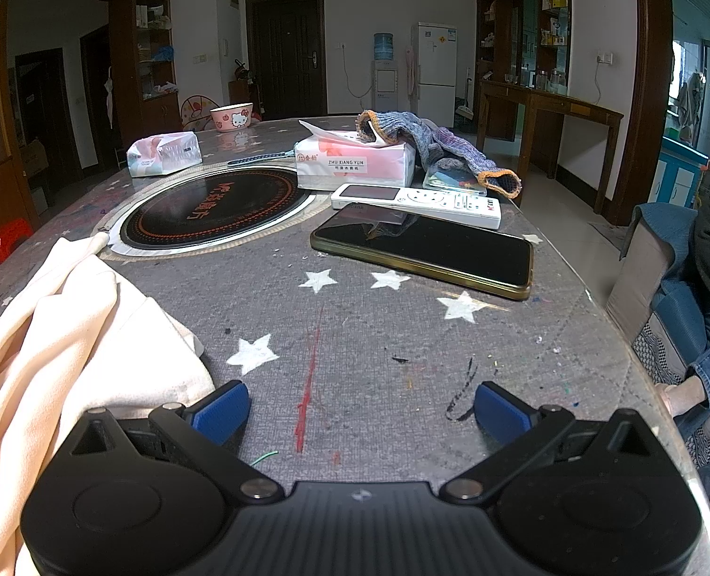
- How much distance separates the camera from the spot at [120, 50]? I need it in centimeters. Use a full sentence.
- In this image, the depth of the spot at [120, 50] is roughly 226 centimeters.
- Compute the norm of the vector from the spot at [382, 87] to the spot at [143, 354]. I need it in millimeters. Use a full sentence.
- Going straight from the spot at [382, 87] to the spot at [143, 354] covers 4779 millimeters.
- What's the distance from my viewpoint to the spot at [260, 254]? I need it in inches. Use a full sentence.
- From the lens, the spot at [260, 254] is about 10 inches away.
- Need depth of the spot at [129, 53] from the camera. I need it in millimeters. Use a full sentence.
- From where the picture was taken, the spot at [129, 53] is about 2323 millimeters away.
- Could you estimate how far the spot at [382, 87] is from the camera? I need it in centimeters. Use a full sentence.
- From the lens, the spot at [382, 87] is about 407 centimeters away.
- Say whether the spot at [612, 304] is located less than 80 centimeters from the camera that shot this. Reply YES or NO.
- NO
